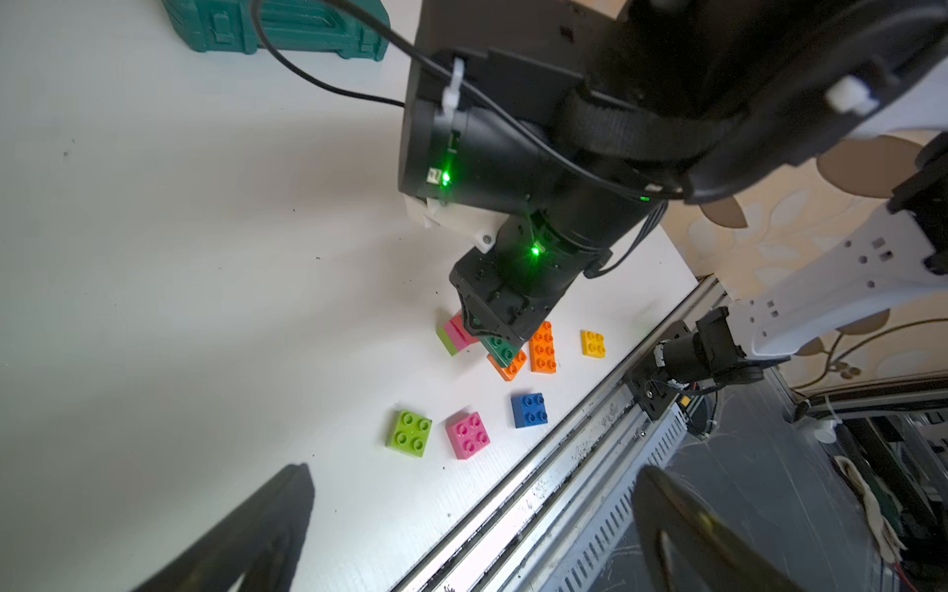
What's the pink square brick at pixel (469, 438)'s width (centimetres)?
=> ~3.5 cm
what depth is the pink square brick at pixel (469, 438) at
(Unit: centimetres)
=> ~32.2 cm
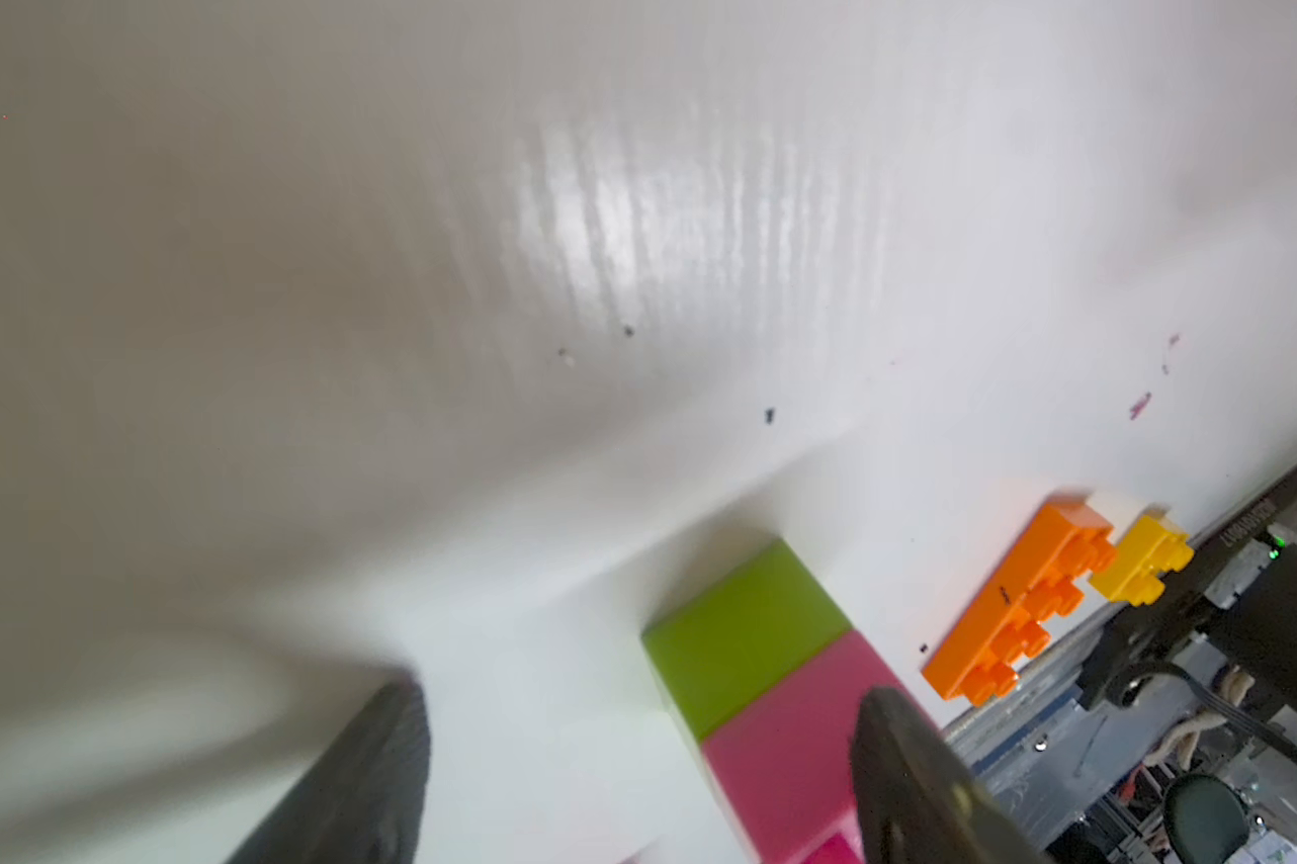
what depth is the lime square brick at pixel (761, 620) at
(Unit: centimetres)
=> ~11.5 cm
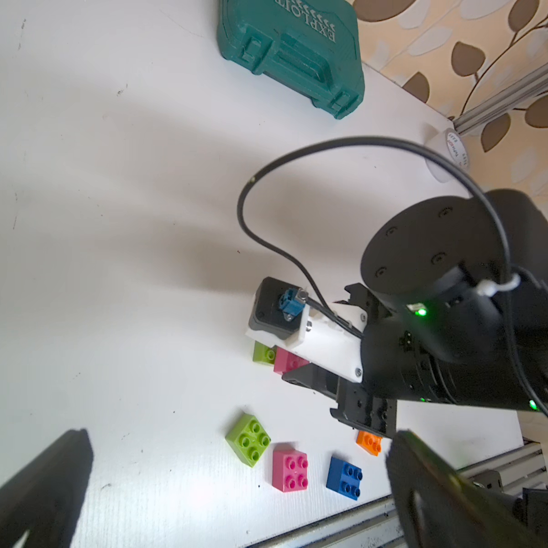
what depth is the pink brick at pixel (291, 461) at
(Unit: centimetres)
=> ~31.1 cm
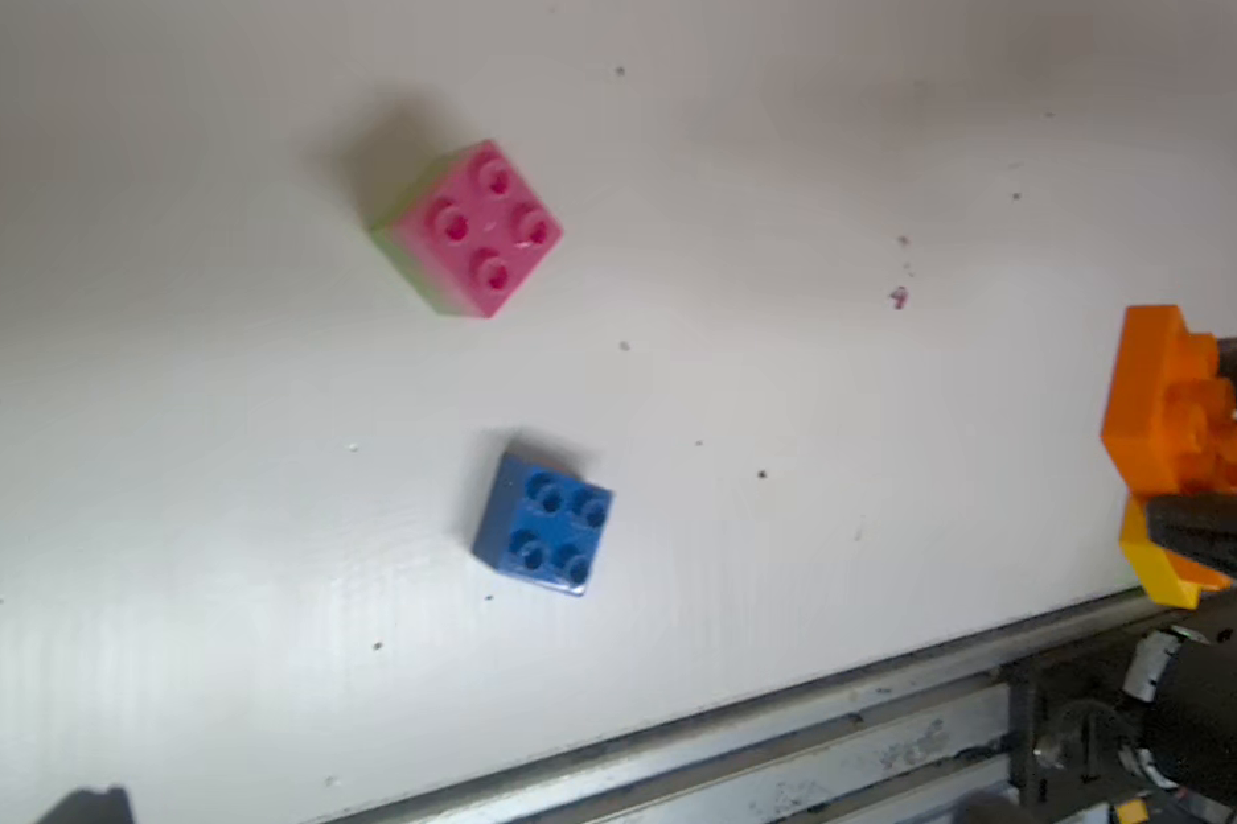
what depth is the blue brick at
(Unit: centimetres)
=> ~25.5 cm
